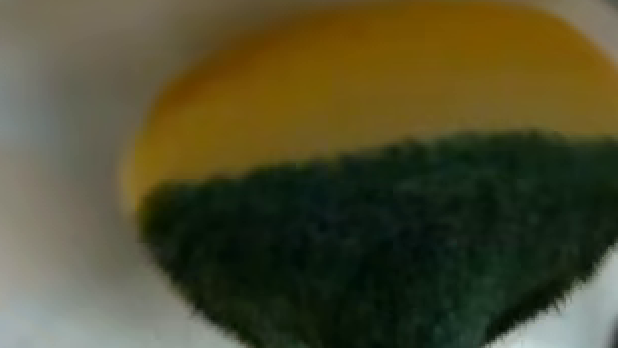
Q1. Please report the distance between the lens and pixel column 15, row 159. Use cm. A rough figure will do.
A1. 9cm.

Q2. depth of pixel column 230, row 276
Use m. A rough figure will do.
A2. 0.07m.

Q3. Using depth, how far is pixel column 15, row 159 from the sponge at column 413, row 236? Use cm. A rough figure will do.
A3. 5cm.

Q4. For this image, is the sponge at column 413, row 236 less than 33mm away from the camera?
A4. No.

